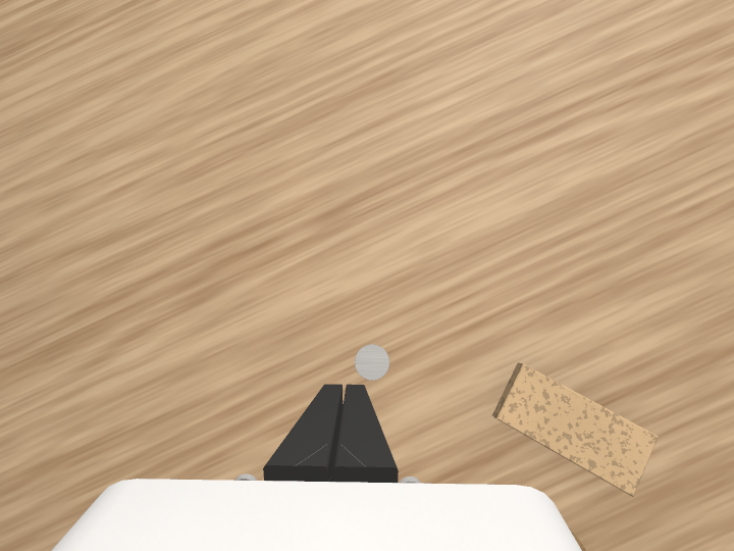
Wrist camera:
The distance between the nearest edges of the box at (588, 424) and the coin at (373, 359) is 2.8 inches.
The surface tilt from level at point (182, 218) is 0 degrees.
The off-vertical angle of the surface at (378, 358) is 90 degrees.
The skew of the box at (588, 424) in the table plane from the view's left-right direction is 29 degrees.
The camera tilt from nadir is 11 degrees.
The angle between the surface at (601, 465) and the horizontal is 0 degrees.
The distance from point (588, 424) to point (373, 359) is 5.3 inches.
